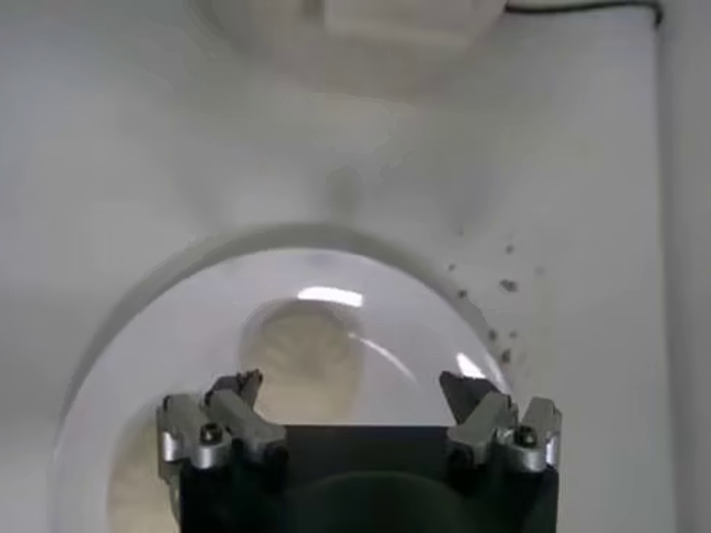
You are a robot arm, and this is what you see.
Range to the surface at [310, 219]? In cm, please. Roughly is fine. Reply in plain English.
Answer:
The estimated depth of the surface at [310, 219] from the camera is 35 cm.
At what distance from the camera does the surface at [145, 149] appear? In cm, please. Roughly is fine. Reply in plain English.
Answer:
The surface at [145, 149] appears at a camera distance of 33 cm.
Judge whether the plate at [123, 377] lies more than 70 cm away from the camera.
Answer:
No
